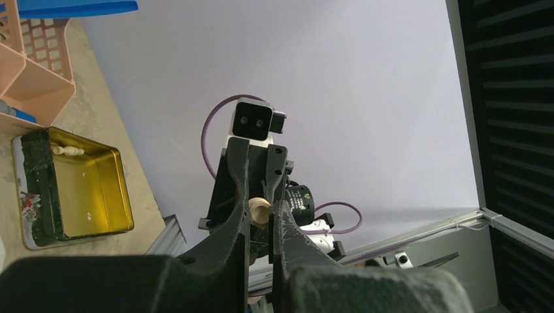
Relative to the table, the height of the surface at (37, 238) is 1.6 centimetres.
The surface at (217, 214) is 28.7 centimetres above the table.
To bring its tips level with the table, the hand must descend 34.1 centimetres.
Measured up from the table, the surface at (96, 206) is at 0.0 centimetres.
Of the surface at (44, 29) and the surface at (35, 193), the surface at (35, 193) is lower.
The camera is 35.5 centimetres above the table.
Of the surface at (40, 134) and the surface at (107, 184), the surface at (107, 184) is lower.
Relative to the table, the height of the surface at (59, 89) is 6.5 centimetres.
